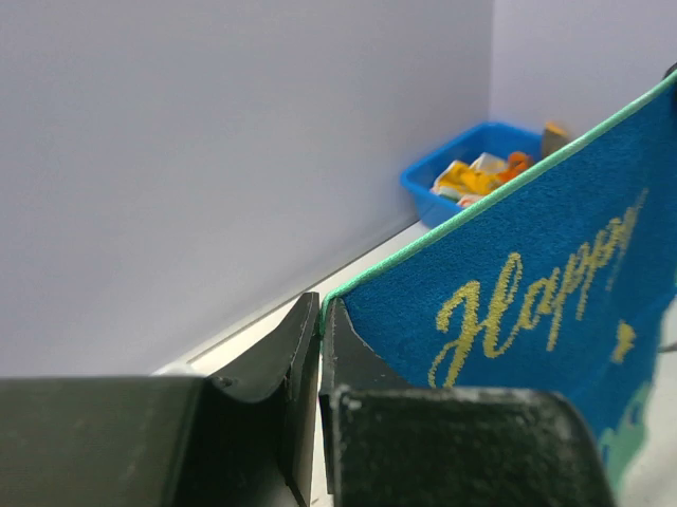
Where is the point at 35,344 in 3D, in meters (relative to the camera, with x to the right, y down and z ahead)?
(-0.481, 0.139, 0.657)

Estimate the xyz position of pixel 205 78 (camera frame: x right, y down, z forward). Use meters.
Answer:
(-0.187, -0.258, 0.593)

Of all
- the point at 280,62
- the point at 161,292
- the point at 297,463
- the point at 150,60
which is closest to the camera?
the point at 297,463

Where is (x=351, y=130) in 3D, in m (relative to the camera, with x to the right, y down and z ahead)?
(0.029, -0.242, 0.786)

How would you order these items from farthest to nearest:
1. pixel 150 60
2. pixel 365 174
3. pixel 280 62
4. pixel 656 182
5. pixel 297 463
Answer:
1. pixel 365 174
2. pixel 280 62
3. pixel 150 60
4. pixel 656 182
5. pixel 297 463

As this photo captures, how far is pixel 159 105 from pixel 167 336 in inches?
16.95

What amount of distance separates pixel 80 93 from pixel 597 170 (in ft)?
1.889

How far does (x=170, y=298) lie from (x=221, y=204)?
20.0cm

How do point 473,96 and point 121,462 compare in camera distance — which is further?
point 473,96

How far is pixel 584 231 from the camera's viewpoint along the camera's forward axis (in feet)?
0.691

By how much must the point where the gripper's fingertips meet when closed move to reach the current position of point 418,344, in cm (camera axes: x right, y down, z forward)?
(3.9, 1.9, 2.4)

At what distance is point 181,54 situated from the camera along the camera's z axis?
1.835 ft

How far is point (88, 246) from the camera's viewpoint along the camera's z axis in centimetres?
62.3

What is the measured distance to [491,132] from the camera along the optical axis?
0.996 meters

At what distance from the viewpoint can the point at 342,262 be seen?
959 millimetres

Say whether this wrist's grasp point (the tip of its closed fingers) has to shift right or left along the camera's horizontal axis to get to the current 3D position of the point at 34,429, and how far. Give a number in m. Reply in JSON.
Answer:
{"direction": "left", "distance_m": 0.018}

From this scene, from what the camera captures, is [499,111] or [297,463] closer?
[297,463]

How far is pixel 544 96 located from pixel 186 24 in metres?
0.707

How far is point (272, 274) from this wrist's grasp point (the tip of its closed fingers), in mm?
723

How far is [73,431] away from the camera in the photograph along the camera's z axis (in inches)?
1.22

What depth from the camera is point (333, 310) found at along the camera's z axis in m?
0.126

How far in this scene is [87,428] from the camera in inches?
1.22

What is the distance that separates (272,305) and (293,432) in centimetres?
84.5

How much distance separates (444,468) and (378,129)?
0.843 metres

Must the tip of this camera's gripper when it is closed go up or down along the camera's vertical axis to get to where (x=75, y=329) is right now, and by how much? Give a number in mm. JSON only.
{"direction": "down", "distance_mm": 100}

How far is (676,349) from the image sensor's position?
0.628 m

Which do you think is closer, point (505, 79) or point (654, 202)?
point (654, 202)
